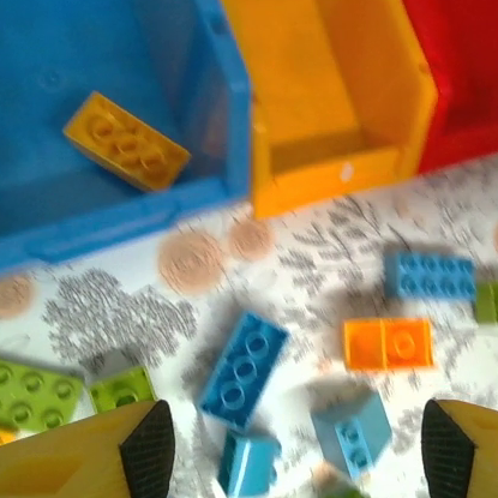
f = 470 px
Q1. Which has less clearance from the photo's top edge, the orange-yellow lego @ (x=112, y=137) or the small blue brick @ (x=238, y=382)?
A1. the orange-yellow lego

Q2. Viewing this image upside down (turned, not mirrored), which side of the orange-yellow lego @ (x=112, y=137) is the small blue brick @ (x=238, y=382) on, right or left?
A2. left

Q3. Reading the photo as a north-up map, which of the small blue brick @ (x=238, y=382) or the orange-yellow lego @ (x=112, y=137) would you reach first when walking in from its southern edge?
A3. the small blue brick

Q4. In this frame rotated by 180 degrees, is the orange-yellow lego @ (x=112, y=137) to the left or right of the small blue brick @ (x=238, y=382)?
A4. right

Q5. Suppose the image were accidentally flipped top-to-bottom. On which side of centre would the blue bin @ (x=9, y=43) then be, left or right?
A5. left

